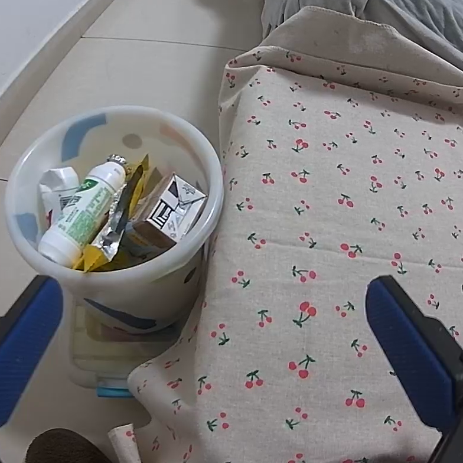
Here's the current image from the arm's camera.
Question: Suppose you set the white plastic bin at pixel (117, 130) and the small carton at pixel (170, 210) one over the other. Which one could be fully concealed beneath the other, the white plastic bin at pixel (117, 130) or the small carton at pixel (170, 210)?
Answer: The small carton.

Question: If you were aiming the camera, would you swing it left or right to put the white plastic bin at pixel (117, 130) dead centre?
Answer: Left.

